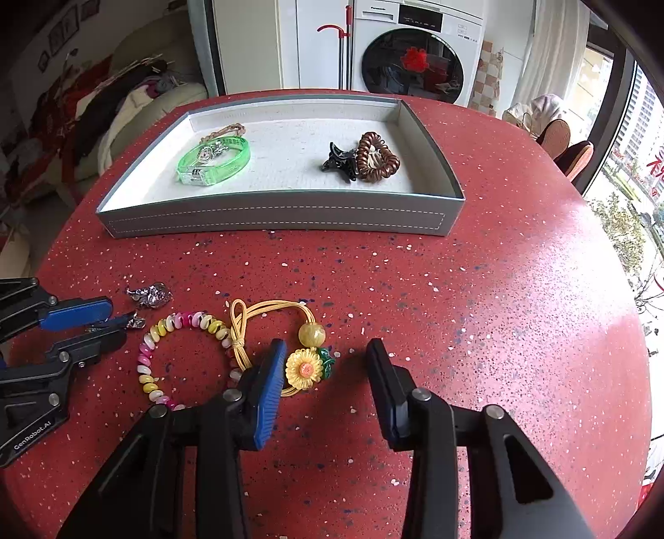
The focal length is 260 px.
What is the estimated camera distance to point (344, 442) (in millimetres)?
104

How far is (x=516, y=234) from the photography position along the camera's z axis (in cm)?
17.5

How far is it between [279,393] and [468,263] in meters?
0.147

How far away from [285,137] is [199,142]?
4.27 inches

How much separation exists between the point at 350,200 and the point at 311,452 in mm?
138

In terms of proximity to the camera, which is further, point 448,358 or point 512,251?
point 512,251

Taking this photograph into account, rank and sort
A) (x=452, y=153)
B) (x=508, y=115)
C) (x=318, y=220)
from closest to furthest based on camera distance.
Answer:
(x=318, y=220), (x=452, y=153), (x=508, y=115)

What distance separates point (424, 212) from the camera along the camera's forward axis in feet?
0.490

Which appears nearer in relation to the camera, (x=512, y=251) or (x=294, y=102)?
(x=512, y=251)

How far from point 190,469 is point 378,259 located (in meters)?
0.166

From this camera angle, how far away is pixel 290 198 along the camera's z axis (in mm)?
145

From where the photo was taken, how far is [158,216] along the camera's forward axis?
15.4cm

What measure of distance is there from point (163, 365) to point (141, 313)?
43mm

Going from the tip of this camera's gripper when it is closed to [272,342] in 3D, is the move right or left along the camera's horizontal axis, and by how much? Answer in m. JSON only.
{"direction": "left", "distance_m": 0.025}

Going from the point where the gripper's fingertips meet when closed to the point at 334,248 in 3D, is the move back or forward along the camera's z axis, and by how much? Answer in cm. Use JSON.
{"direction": "forward", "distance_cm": 3.4}

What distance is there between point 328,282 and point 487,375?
11.1cm

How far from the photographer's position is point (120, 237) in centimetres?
17.5

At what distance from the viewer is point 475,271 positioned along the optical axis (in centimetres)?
15.4

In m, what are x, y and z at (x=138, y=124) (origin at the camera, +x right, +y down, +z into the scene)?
(-0.687, -0.586, 0.611)

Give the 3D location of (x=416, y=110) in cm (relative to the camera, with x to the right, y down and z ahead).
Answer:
(14.5, -27.2, 31.6)

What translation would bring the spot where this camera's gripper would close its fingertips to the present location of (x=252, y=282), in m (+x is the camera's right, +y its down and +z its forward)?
(-0.045, -0.037, 0.022)

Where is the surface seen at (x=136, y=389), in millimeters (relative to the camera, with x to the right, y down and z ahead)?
(-113, 64, 112)

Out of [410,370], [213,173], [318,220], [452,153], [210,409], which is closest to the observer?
[210,409]

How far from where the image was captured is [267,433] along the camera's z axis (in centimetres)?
7.3

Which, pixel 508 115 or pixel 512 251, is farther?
pixel 508 115

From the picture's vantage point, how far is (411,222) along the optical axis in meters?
0.159

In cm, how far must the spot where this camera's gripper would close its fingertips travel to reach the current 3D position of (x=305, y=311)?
2.5
